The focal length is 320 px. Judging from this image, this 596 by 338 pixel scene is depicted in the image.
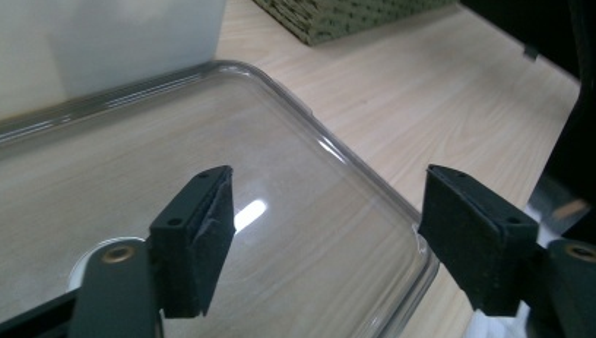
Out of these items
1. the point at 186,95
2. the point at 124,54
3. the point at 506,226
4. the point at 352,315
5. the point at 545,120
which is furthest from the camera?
the point at 545,120

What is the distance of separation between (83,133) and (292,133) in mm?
124

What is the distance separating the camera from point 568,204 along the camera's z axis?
1.27 metres

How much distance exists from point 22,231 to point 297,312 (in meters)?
0.13

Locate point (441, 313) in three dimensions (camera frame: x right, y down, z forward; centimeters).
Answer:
(7.9, 8.0, 17.4)

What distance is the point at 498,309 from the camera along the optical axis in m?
0.07

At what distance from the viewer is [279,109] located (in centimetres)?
23.2

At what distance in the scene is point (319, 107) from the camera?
0.25 m

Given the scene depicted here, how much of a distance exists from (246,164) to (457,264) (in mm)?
136

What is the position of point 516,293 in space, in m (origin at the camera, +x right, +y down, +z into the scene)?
(0.049, 0.028, 0.071)

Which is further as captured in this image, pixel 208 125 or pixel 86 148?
pixel 208 125

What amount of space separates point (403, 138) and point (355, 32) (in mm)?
151

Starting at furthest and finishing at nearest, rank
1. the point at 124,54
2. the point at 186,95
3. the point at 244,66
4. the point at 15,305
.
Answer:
1. the point at 244,66
2. the point at 186,95
3. the point at 124,54
4. the point at 15,305

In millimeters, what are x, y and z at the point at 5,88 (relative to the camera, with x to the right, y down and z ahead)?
(-139, -38, 149)

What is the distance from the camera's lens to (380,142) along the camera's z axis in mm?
246

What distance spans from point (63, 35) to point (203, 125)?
0.268 feet

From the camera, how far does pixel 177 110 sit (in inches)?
7.97

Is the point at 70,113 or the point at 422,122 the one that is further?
the point at 422,122

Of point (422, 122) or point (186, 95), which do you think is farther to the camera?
point (422, 122)

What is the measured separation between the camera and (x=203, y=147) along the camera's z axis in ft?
0.63

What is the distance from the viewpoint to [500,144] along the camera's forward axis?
0.30m

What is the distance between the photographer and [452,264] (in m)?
0.09

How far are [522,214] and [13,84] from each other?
209mm
